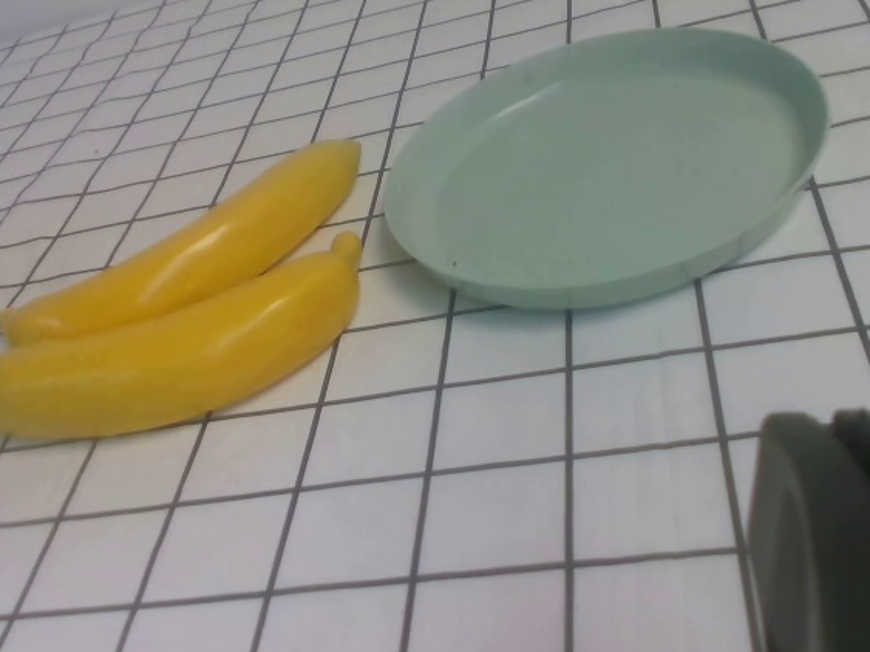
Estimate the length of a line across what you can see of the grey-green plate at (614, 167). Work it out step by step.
Actual size ≈ 18.2 cm
Opposite edges: (387, 214), (827, 126)
Size in pixels = √((827 − 387)² + (214 − 126)²) = 449 px
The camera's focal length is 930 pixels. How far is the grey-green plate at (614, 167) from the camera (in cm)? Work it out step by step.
Depth = focal length × actual size / size in pixels = 930 × 18.2 / 449 = 37.7 cm
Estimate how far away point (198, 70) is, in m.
0.635
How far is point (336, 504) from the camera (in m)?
0.321
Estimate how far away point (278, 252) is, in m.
0.424
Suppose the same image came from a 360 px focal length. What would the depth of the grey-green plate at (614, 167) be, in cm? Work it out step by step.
Depth = focal length × actual size / size in pixels = 360 × 18.2 / 449 = 14.6 cm
